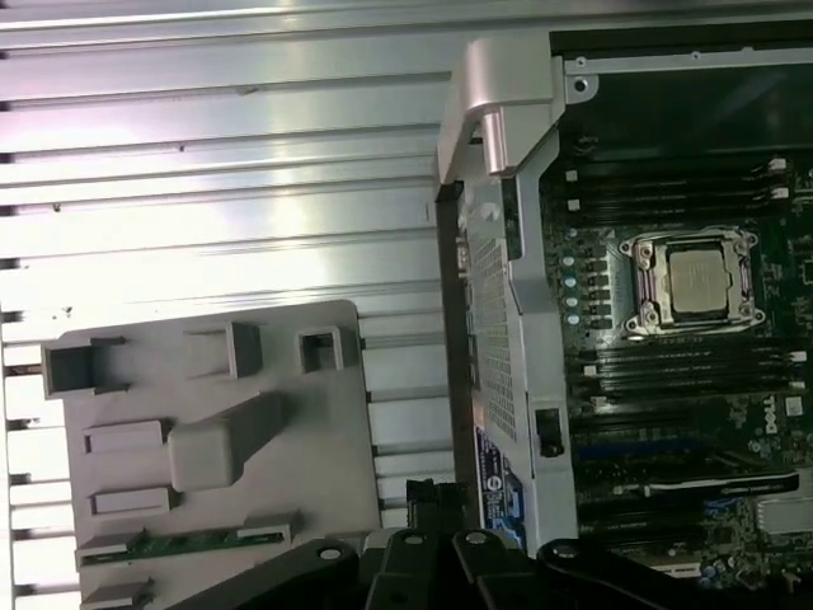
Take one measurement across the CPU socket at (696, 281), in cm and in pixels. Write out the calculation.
Actual span ≈ 8.4 cm
Endpoints: (637, 287), (751, 277)
Span in the image = √((751 − 637)² + (287 − 277)²) = 114 px
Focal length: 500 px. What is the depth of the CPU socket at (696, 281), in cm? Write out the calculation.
Distance from the camera = focal length × actual span / span in the image = 500 × 8.4 / 114 = 36.8 cm
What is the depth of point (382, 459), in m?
0.369
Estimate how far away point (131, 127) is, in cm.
37.6
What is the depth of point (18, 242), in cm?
37.1
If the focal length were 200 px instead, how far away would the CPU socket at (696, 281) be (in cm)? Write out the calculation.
Distance from the camera = focal length × actual span / span in the image = 200 × 8.4 / 114 = 14.7 cm
